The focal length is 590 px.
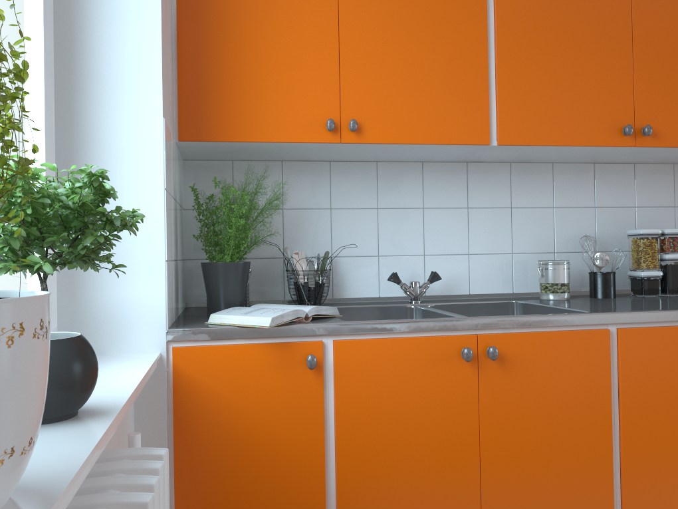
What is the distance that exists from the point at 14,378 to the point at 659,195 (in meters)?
2.64

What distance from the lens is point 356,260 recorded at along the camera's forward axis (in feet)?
7.54

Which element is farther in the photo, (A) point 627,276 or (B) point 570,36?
(A) point 627,276

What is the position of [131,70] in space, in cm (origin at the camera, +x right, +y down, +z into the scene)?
(-53, -48, 150)

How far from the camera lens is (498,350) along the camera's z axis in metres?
1.69

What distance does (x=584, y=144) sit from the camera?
2.08 m

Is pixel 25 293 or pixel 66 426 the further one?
pixel 66 426

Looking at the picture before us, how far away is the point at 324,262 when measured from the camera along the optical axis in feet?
7.20

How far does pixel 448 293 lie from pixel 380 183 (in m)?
0.51

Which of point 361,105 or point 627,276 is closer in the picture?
point 361,105

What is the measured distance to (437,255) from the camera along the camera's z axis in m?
2.36

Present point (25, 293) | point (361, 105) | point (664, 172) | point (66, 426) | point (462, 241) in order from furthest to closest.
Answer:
point (664, 172) > point (462, 241) > point (361, 105) > point (66, 426) > point (25, 293)

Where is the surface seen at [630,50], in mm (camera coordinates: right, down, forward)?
(1037, -727, 2122)

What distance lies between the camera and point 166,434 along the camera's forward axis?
1.51 metres

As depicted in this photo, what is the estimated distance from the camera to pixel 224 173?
220cm

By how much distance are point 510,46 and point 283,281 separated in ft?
3.82

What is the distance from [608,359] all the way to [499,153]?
2.75 feet

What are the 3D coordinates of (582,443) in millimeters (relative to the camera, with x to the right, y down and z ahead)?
(705, 546, 1733)

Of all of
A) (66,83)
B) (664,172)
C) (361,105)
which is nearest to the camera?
(66,83)

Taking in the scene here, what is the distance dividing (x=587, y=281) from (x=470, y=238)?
542mm

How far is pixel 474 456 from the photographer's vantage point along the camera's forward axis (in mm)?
1671

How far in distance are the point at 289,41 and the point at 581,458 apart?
5.08 feet

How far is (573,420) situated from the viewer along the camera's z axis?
1728mm
